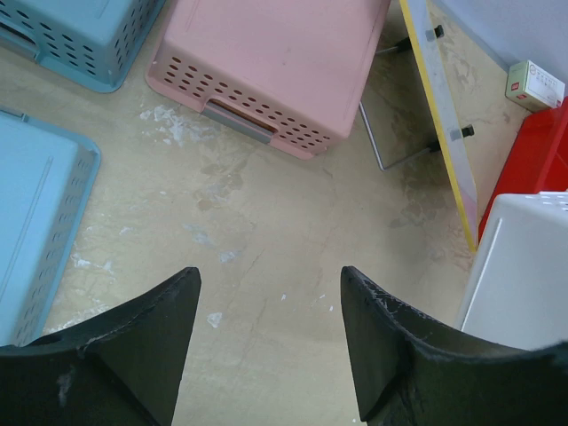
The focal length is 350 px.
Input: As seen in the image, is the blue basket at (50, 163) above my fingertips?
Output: Yes.
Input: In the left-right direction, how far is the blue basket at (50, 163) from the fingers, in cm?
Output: Should be 15.9 centimetres to the left.
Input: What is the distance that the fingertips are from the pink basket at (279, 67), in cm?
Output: 23.0 centimetres from the fingertips.
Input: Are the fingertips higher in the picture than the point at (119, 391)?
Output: Yes.
